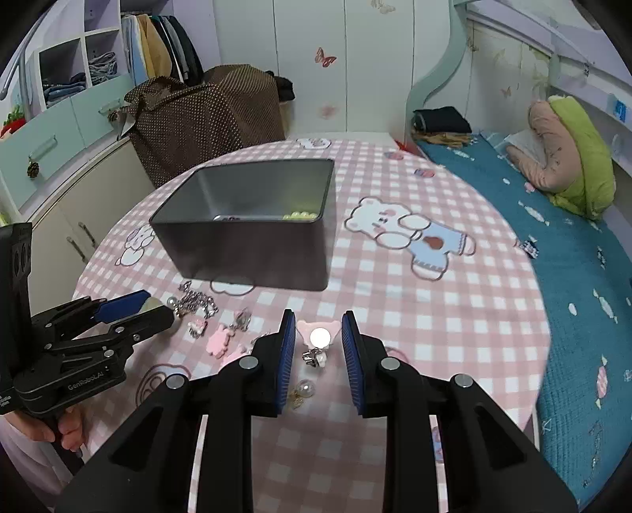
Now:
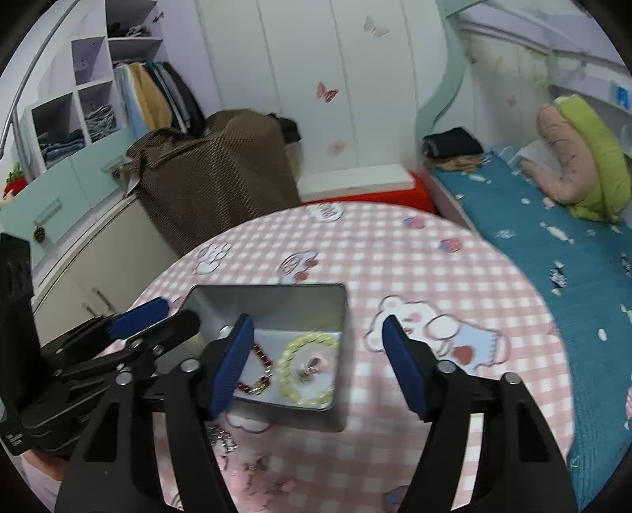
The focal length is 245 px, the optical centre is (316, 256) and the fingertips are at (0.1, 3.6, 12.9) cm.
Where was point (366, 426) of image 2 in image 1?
[346, 287]
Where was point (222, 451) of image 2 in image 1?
[202, 316]
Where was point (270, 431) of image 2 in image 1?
[253, 292]
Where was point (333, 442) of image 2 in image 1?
[315, 301]
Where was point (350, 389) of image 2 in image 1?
[332, 257]
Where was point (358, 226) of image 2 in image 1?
[343, 153]
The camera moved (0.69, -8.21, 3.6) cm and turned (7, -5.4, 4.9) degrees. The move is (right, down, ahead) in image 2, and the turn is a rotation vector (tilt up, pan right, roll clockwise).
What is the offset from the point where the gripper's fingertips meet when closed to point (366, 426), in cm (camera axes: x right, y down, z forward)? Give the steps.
Same point in image 1: (346, 287)
Lens distortion: too large to triangulate
Estimated depth ≈ 14.6 cm
Right of the camera ≈ 3.7 cm
Down from the camera ≈ 12.6 cm
From the fingertips = (right, down, depth) − fingertips = (3.7, 12.6, 14.6) − (0.1, 3.6, 12.9) = (3.6, 9.0, 1.7) cm
Is that point where the fingertips would close? no
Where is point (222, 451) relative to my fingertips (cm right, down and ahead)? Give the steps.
Same point in image 1: (202, 316)
Lens distortion: too large to triangulate
Estimated depth ≈ 14.1 cm
Right of the camera ≈ -7.7 cm
Down from the camera ≈ 16.0 cm
From the fingertips = (right, down, depth) − fingertips = (-7.7, 16.0, 14.1) − (0.1, 3.6, 12.9) = (-7.8, 12.4, 1.2) cm
Is that point where the fingertips would close? no
